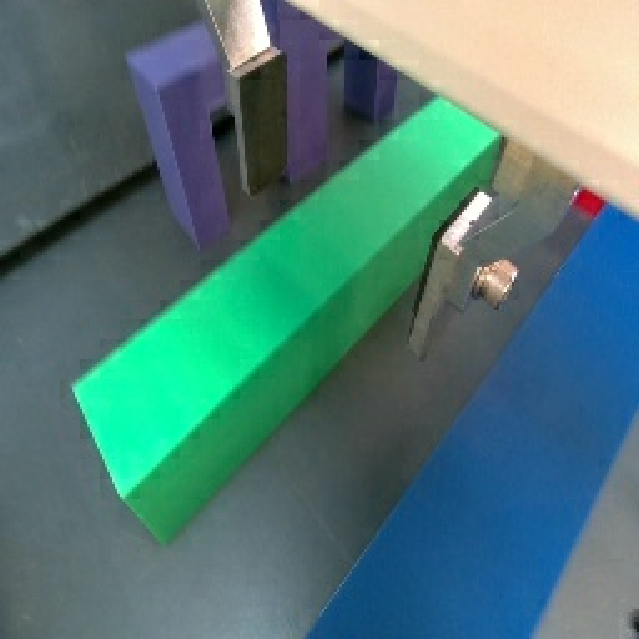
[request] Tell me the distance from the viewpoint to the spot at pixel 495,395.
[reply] The spot at pixel 495,395 sits about 0.119 meters away.
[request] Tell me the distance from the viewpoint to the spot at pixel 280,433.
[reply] The spot at pixel 280,433 sits about 0.156 meters away.
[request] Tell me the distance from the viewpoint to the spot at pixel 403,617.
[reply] The spot at pixel 403,617 sits about 0.092 meters away.
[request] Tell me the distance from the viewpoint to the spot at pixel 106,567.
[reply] The spot at pixel 106,567 sits about 0.134 meters away.
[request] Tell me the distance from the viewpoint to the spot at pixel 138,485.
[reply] The spot at pixel 138,485 sits about 0.110 meters away.
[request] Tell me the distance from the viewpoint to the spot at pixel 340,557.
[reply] The spot at pixel 340,557 sits about 0.133 meters away.
